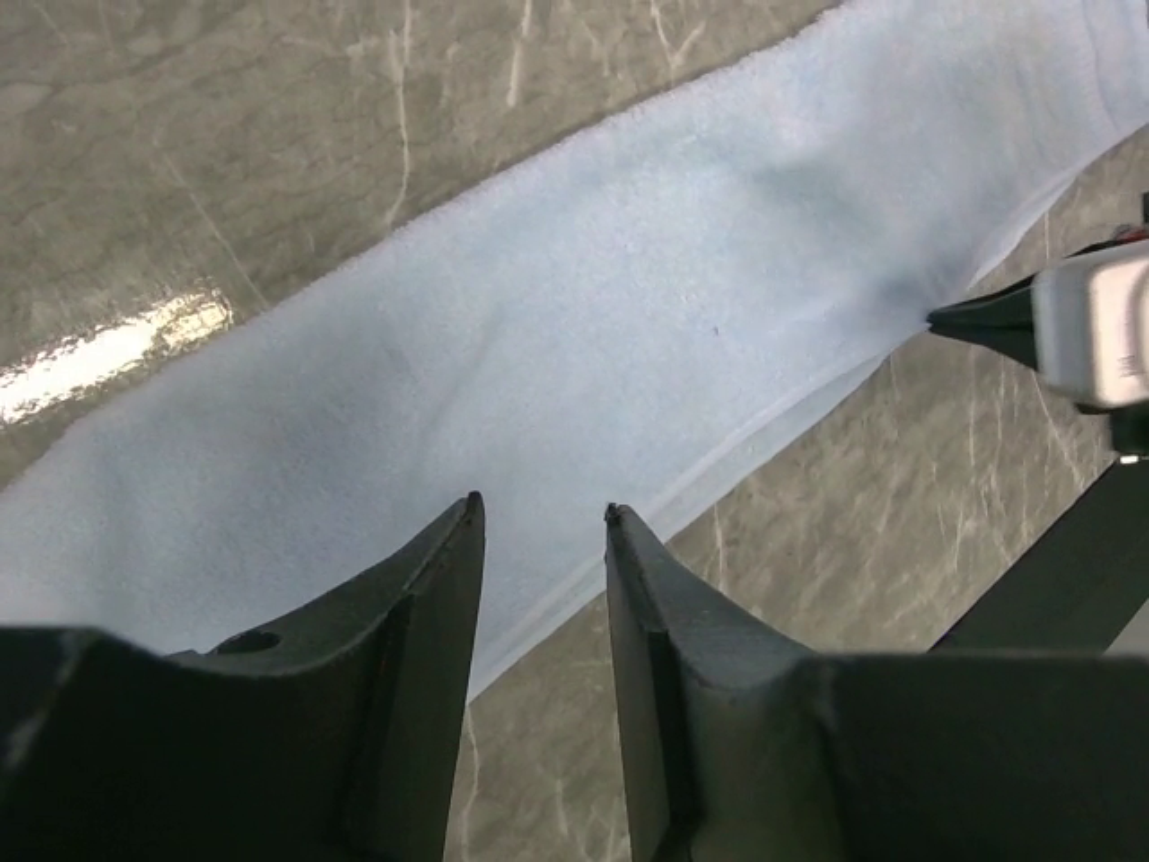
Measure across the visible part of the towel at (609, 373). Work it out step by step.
Physical size ~ 17.2 cm
Opposite edges: (495, 178), (693, 515)
Size in pixels = sqrt((693 - 495)**2 + (515 - 178)**2) = 391 px
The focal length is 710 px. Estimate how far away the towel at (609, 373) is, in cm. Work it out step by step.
Distance from the camera = focal length * physical size / size in pixels = 710 * 17.2 / 391 = 31.2 cm
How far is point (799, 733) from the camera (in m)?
0.04
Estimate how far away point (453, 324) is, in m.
0.27
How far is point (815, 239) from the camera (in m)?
0.35
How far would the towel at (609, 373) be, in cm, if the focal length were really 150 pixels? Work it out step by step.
Distance from the camera = focal length * physical size / size in pixels = 150 * 17.2 / 391 = 6.6 cm
